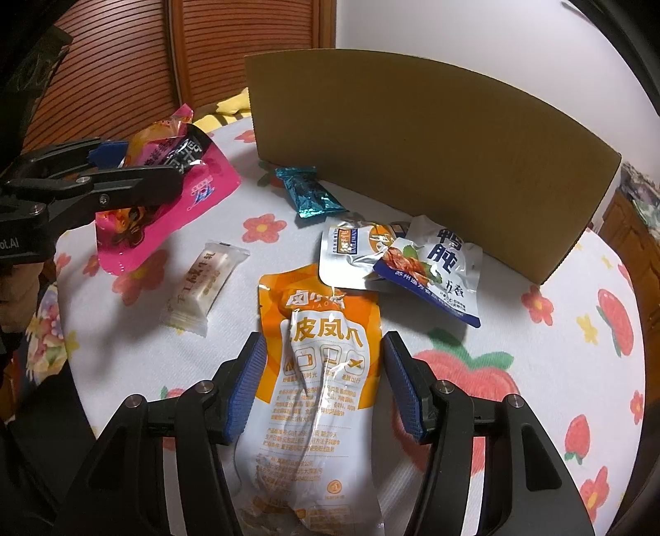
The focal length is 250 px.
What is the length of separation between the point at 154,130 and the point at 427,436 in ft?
0.57

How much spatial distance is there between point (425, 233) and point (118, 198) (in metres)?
0.17

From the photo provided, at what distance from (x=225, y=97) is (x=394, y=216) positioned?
2.925 ft

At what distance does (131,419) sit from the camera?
0.05m

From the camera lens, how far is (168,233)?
0.320 ft

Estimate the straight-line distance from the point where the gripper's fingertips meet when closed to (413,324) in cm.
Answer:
5.0

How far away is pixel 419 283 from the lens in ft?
0.40

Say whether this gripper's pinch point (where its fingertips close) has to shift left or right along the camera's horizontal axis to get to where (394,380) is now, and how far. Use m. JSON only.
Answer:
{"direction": "right", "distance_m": 0.029}

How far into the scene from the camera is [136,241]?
9.4 cm

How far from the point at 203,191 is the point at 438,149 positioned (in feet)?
0.46

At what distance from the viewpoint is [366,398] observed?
10.5 cm

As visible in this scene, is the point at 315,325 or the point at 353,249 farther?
the point at 353,249

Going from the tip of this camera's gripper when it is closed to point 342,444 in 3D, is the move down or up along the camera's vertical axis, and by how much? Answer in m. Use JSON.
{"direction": "down", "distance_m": 0.039}

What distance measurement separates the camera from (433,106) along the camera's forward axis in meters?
0.12

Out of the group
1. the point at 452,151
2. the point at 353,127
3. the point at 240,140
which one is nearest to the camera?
the point at 452,151

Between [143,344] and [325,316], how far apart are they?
0.369ft

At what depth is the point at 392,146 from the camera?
158mm

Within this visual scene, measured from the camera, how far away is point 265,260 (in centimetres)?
16.3

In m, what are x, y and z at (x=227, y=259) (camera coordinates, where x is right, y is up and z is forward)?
(-0.061, 0.008, 0.154)

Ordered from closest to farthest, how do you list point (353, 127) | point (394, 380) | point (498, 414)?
point (498, 414), point (394, 380), point (353, 127)

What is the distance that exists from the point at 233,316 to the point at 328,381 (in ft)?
0.22

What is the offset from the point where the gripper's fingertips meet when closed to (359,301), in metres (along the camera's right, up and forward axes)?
(0.017, 0.022, 0.000)

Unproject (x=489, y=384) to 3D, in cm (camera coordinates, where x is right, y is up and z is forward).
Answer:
(9.0, -6.0, 10.6)

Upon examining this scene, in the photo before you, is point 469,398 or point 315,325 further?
point 315,325

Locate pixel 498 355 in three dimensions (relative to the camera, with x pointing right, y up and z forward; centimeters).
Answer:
(10.1, -4.8, 11.6)

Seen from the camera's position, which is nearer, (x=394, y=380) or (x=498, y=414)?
(x=498, y=414)

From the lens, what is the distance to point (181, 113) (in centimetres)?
12.3
